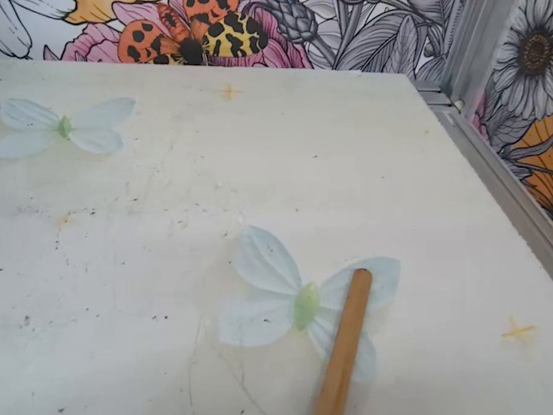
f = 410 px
### Work out whether point <176, 387> or point <545, 216> is the more distant one.
That's point <545, 216>.

### Find the depth of point <144, 333>.
Its depth is about 214 millimetres.

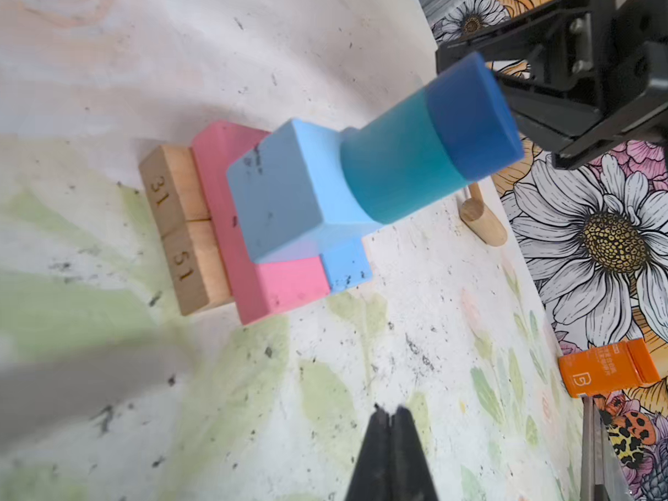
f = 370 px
### Work out whether point <563, 450> or point <597, 222> is the more distant one.
That's point <597, 222>.

### Find the depth of point <472, 412>.
Its depth is about 248 millimetres.

